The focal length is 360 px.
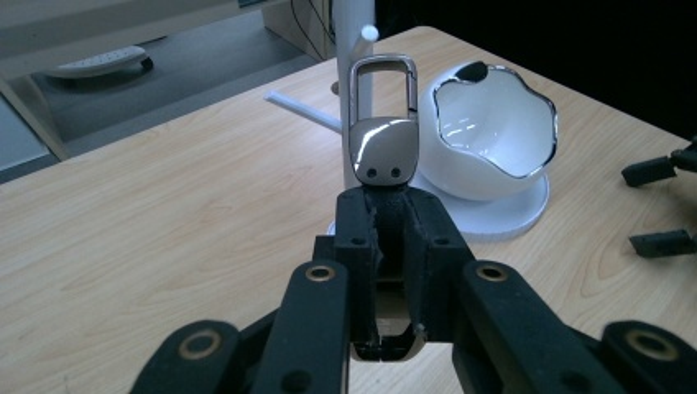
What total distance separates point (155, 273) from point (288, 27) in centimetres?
183.5

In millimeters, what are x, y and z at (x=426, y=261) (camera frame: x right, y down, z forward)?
(18, 15, 79)

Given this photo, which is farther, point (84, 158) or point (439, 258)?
point (84, 158)

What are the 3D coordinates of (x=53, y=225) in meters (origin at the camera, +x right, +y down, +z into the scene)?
(-0.290, 0.029, 0.349)

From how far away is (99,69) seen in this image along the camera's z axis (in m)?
1.546

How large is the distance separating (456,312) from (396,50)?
59.0 cm

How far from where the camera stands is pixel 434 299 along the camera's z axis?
0.080 m

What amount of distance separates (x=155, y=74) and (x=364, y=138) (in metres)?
1.906

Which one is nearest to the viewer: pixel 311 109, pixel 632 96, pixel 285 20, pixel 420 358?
pixel 311 109

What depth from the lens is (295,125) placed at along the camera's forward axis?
45.6 centimetres

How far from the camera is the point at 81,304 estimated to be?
293mm

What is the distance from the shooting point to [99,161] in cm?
41.0

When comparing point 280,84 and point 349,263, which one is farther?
point 280,84

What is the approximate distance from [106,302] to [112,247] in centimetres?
5.9

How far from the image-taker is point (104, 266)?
0.318 meters

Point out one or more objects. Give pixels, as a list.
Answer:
- metal clip [380,123]

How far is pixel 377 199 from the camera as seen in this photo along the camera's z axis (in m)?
0.107

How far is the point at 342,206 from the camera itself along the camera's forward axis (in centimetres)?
9.9
